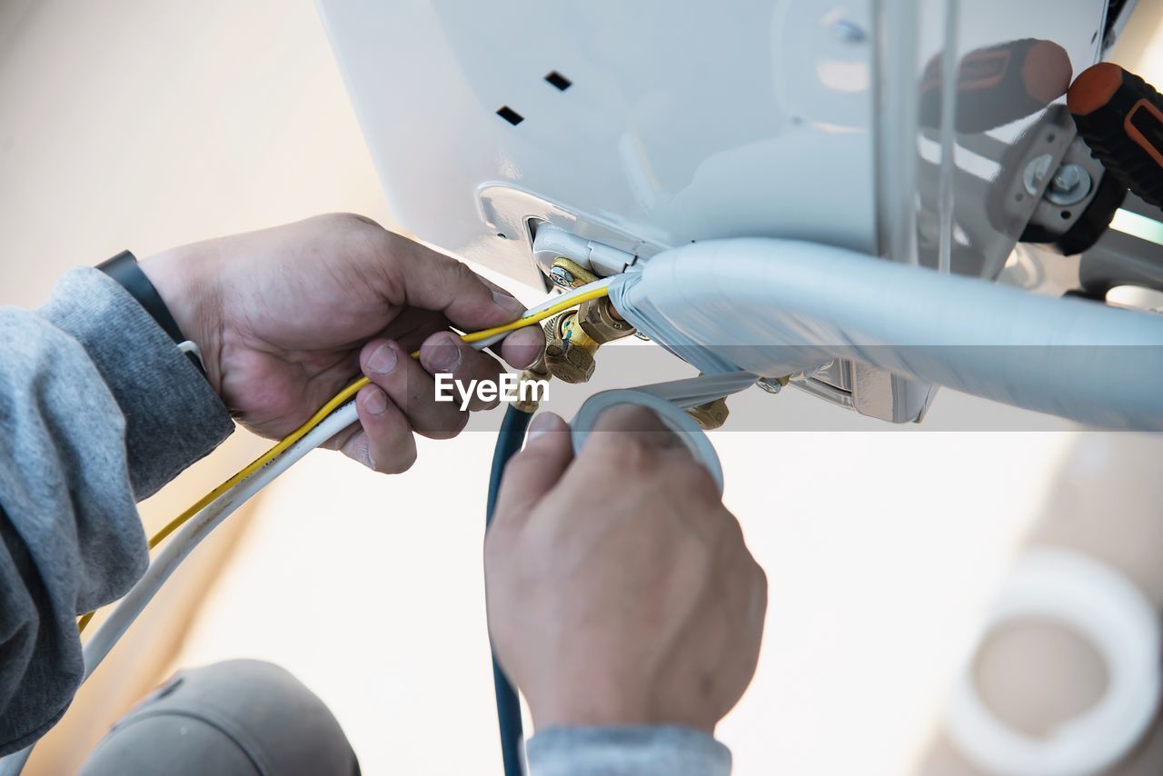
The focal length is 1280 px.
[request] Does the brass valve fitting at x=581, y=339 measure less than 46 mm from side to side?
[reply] Yes
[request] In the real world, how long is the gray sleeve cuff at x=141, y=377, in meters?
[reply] ~0.104 m
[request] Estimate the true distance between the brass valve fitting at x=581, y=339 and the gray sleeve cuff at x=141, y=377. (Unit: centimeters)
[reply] ~20.2 cm
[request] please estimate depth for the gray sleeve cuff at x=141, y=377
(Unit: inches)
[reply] ~23.0 in
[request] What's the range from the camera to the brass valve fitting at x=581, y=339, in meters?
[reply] ~0.585 m
